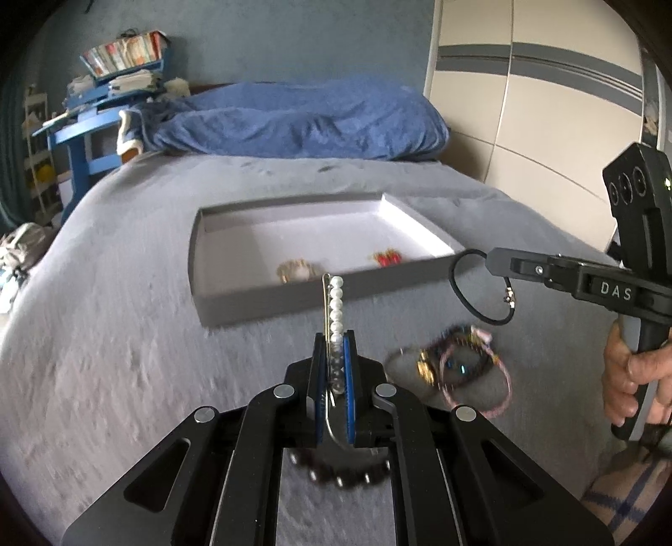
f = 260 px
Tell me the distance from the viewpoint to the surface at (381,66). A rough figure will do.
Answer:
144cm
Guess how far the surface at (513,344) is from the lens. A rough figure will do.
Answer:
21cm
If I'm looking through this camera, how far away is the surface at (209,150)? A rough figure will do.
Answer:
79cm
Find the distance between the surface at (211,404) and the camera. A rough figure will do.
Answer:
14cm
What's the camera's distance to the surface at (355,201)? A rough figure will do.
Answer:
40cm
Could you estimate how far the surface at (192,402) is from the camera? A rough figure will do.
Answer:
14cm
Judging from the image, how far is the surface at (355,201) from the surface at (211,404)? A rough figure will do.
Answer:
34cm
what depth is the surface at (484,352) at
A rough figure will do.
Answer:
20cm
